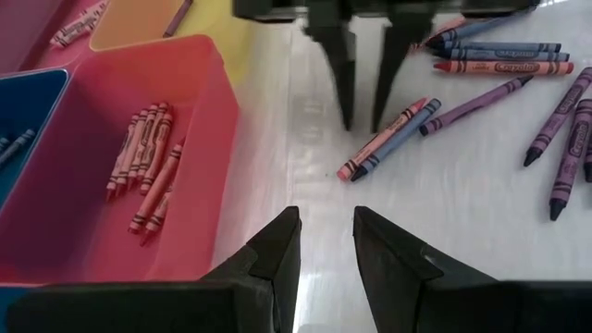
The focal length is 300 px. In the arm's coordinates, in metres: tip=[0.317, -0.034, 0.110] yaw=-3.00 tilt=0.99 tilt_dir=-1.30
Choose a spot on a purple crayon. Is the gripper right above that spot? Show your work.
Purple crayon: at (490, 97)
Going straight down, the gripper lands at: (346, 291)
Error right in the image: about 0.122 m
Error up in the image: about 0.126 m
Image right, in the arm's axes = (cos(yaw), sin(yaw)) = (cos(-3.00), sin(-3.00)) = (-0.990, -0.141)
Image up, in the arm's axes = (-sin(yaw), cos(yaw)) = (0.141, -0.990)
Move = error right * image right + error up * image up = 0.122 * (-0.990, -0.141) + 0.126 * (0.141, -0.990) = (-0.103, -0.142) m
New position = tip + move = (0.317, -0.034) + (-0.103, -0.142) = (0.214, -0.176) m
Length of the move = sqrt((-0.103)^2 + (-0.142)^2) = 0.175 m
Lined up (within 0.02 m)? 0.175 >= 0.02, so no
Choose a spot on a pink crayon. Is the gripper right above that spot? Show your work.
Pink crayon: at (346, 171)
Going straight down, the gripper lands at: (346, 291)
Error right in the image: about 0.009 m
Error up in the image: about 0.079 m
Image right, in the arm's axes = (cos(yaw), sin(yaw)) = (cos(-3.00), sin(-3.00)) = (-0.990, -0.141)
Image up, in the arm's axes = (-sin(yaw), cos(yaw)) = (0.141, -0.990)
Move = error right * image right + error up * image up = 0.009 * (-0.990, -0.141) + 0.079 * (0.141, -0.990) = (0.002, -0.079) m
New position = tip + move = (0.317, -0.034) + (0.002, -0.079) = (0.319, -0.113) m
Length of the move = sqrt(0.002^2 + (-0.079)^2) = 0.079 m
Lined up (within 0.02 m)? 0.079 >= 0.02, so no
